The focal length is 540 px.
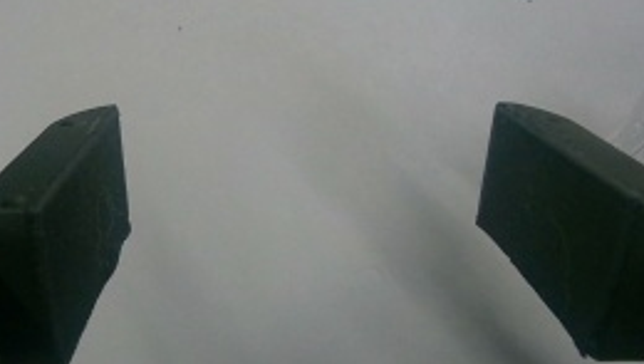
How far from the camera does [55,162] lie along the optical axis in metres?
0.077

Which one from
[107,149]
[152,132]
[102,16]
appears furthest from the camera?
[102,16]

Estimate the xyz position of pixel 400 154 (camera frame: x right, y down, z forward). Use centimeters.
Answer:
(2.1, -0.8, 15.1)

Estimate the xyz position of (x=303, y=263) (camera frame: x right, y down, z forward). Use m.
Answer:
(-0.005, 0.022, 0.149)

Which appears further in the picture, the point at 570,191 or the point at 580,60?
the point at 580,60

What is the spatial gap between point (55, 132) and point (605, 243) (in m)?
0.086

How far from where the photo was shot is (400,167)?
150 millimetres

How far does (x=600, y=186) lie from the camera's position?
0.078m

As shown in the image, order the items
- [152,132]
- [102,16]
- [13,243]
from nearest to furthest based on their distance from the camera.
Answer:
[13,243]
[152,132]
[102,16]

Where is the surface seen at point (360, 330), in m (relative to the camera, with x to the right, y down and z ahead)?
(0.009, 0.037, 0.140)

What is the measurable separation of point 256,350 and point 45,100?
0.124 metres

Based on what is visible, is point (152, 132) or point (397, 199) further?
point (152, 132)

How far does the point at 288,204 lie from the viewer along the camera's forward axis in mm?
155

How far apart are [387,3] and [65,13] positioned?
0.129 metres

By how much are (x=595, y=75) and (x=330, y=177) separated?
0.074 m

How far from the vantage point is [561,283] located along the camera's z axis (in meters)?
0.088

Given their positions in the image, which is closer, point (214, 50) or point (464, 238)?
point (464, 238)

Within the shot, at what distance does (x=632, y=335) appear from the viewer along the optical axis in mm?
81

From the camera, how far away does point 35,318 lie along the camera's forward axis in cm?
7.0

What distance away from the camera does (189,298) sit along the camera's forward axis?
0.503ft

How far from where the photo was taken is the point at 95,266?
8.5 centimetres

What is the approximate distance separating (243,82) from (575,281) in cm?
11.7

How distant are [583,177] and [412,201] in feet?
0.220
